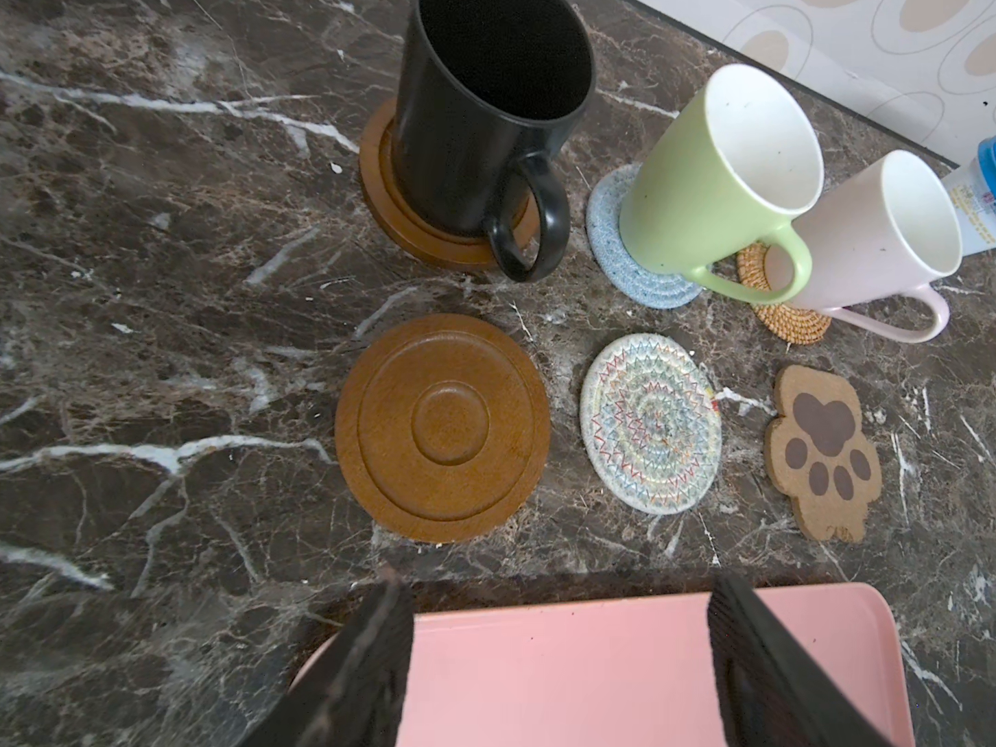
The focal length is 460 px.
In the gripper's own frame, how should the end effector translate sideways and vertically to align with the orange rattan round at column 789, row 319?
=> 0.185 m right, then 0.062 m down
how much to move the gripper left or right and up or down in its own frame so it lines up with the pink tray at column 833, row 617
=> 0.188 m right, then 0.211 m down
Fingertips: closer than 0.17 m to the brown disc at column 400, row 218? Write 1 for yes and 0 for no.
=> 0
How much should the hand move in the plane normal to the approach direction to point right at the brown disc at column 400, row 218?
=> 0.087 m left, then 0.032 m up
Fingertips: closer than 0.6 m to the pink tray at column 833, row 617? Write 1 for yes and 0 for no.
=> 1
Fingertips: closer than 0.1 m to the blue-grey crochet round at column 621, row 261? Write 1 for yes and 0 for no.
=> 0
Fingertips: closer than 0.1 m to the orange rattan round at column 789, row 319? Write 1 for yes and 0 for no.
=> 0
